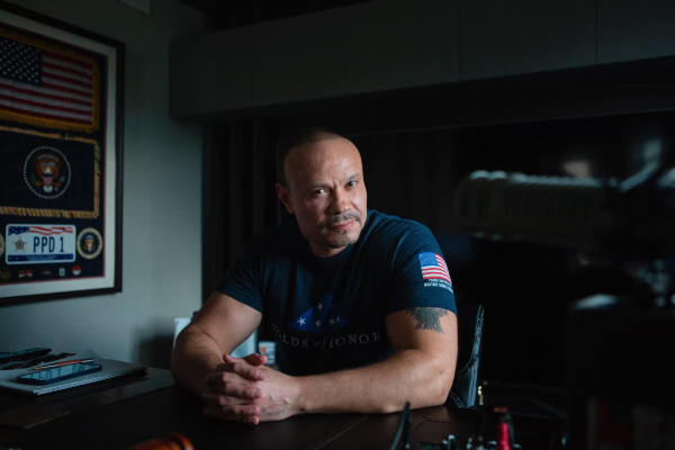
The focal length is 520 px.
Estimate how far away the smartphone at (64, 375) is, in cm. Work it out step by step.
Edges: (20, 382), (99, 364)
Physical size across the view ≈ 18.5 cm
Size in pixels = √((99 - 20)² + (382 - 364)²) = 81 px
Depth = focal length · physical size / size in pixels = 520 · 18.5 / 81 = 118.8 cm
